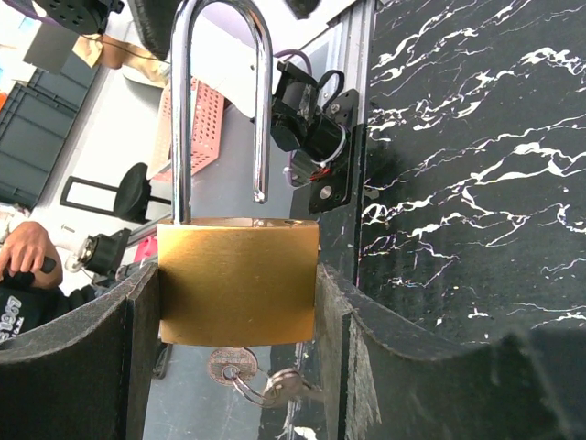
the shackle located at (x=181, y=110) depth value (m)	0.13
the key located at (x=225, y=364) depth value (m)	0.16
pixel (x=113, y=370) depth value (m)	0.08
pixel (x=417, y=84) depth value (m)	0.52
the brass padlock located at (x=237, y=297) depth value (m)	0.14
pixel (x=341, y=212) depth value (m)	0.53
